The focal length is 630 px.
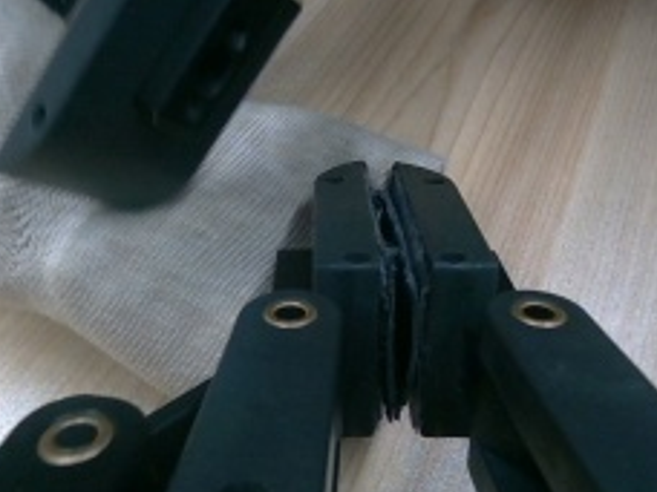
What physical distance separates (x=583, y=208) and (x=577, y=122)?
0.027 m

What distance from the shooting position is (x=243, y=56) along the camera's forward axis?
80mm

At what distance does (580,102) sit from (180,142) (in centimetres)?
11.7

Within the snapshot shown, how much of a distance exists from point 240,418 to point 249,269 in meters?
0.042

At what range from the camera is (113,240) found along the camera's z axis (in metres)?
0.086

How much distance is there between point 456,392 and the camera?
7.3cm

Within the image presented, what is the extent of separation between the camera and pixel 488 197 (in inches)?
5.49

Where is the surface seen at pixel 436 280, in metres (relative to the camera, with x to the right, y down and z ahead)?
(0.012, 0.004, 0.068)

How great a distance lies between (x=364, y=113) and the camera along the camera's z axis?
0.495 feet

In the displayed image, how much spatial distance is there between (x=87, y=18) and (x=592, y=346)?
6.3 cm

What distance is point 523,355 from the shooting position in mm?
59

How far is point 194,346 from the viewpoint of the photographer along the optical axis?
9.0 cm

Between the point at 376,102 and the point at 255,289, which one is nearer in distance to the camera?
the point at 255,289

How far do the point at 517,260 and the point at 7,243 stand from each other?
0.095 m

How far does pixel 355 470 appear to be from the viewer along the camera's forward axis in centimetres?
10.8

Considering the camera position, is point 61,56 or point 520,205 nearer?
point 61,56

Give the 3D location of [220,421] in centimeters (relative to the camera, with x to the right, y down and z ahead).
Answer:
(-0.9, 1.4, 5.0)

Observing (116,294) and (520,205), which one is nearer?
(116,294)

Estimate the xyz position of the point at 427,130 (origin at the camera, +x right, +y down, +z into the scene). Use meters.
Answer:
(0.024, -0.028, 0.149)

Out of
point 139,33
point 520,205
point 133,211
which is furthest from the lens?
point 520,205

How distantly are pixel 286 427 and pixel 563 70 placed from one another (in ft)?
0.473

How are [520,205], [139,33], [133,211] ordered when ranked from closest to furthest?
[139,33]
[133,211]
[520,205]

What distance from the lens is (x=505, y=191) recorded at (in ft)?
0.461
